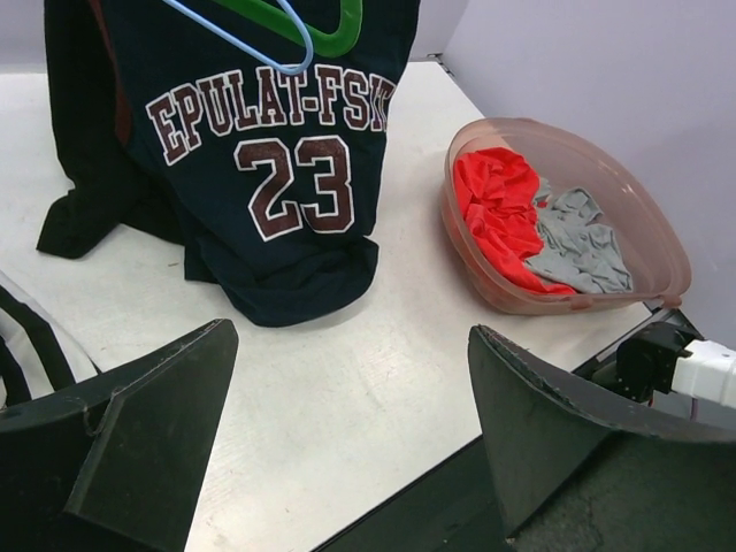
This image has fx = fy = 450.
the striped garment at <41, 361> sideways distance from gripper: 303 mm left
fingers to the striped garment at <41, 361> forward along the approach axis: 123 mm
